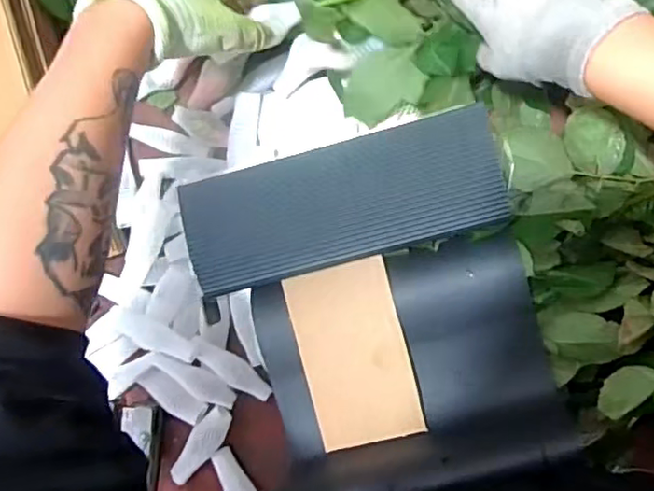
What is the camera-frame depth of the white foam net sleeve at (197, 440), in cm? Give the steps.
Opposite edges: (230, 412), (171, 478)
Physical size parallel to the image plane ≈ 8.3 cm
Size in pixels = √((230 − 171)² + (478 − 412)²) = 89 px
Focal length ≈ 610 px
Distance from the camera = focal length × physical size / size in pixels = 610 × 8.3 / 89 = 56.9 cm
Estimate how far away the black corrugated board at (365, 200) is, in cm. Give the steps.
Opposite edges: (187, 248), (500, 159)
Physical size parallel to the image plane ≈ 21.3 cm
Size in pixels = √((500 − 187)² + (248 − 159)²) = 325 px
Distance from the camera = focal length × physical size / size in pixels = 610 × 21.3 / 325 = 40.0 cm
